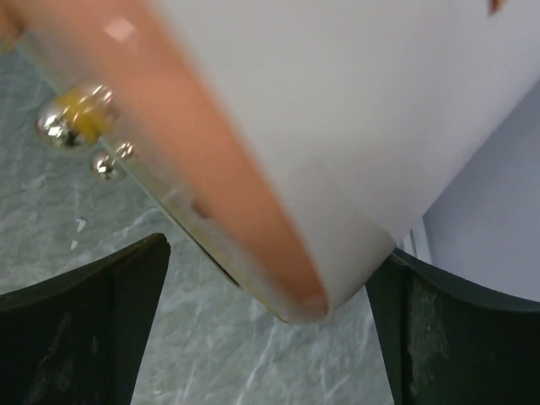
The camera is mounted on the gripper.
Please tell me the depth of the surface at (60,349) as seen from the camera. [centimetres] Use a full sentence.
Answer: Measured from the camera, the surface at (60,349) is 7.4 cm away.
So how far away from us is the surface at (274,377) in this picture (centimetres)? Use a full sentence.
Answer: The surface at (274,377) lies at roughly 27.9 cm from the camera.
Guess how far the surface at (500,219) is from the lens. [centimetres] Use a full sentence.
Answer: Measured from the camera, the surface at (500,219) is 27.6 cm away.
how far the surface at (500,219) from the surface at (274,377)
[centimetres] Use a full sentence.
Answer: The Euclidean distance from the surface at (500,219) to the surface at (274,377) measures 23.2 cm.
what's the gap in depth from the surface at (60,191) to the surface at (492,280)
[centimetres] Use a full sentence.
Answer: The front-to-back separation from the surface at (60,191) back to the surface at (492,280) is 4.5 cm.
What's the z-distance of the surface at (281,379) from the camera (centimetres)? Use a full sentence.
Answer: The estimated depth of the surface at (281,379) from the camera is 28.1 cm.
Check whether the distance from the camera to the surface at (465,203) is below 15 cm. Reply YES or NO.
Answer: NO
